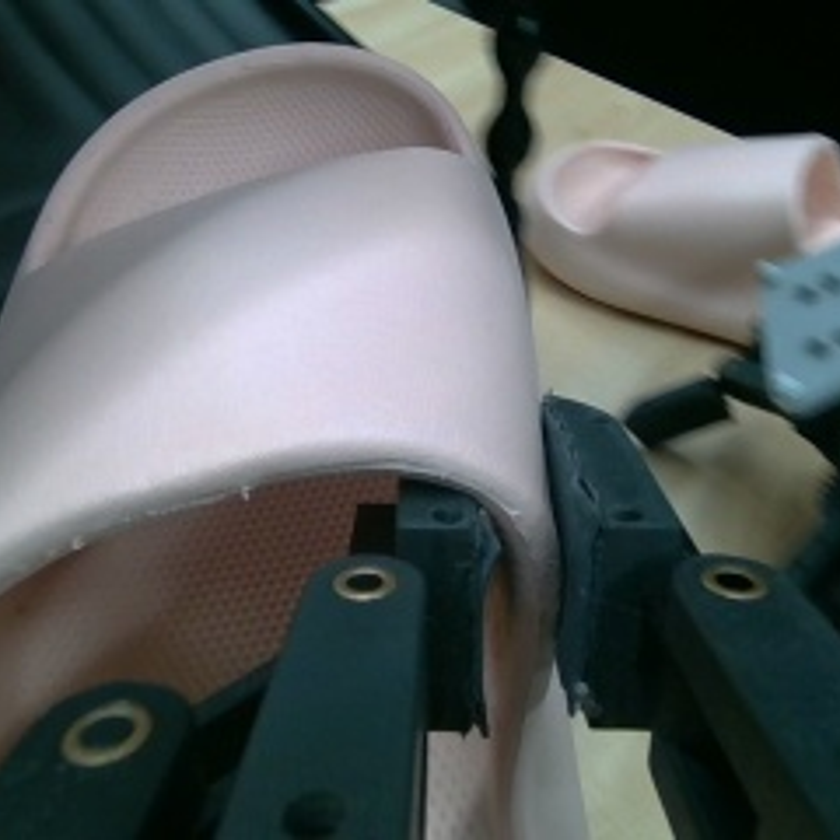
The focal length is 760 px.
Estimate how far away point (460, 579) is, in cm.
7.8
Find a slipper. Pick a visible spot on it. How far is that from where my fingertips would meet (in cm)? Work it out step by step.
Where the fingertips would meet: at (492, 470), depth ≈ 11.4 cm
Slipper: at (656, 225), depth ≈ 34.6 cm
Forward = object depth - fingertip depth = 34.6 - 11.4 = 23.2 cm
Right of the fingertips ≈ 9.5 cm
Down from the fingertips ≈ -9.6 cm
Distance = √(forward² + right² + down²) = √(23.2² + 9.5² + (-9.6)²) = 26.8 cm
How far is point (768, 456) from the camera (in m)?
0.331
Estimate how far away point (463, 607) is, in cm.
7.8
